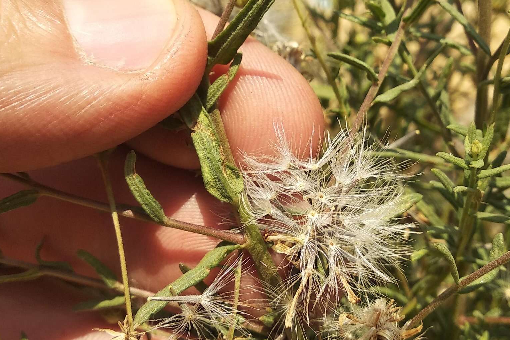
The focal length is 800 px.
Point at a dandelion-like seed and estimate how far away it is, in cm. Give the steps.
Location: (328, 218)
Edge pixels: (283, 135), (358, 300)
Apparent size = sqrt((358 - 283)^2 + (300 - 135)^2) = 181 px
Actual size: about 2.5 cm
Depth = focal length * actual size / apparent size = 800 * 2.5 / 181 = 11.0 cm
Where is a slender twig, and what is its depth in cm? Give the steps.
Location: (128, 211)
Edge pixels: (1, 174), (244, 242)
Apparent size = sqrt((244 - 1)^2 + (242 - 174)^2) = 252 px
Actual size: about 3.3 cm
Depth = focal length * actual size / apparent size = 800 * 3.3 / 252 = 10.5 cm
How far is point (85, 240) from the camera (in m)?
0.14
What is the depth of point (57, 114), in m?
0.11
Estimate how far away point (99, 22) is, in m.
0.11
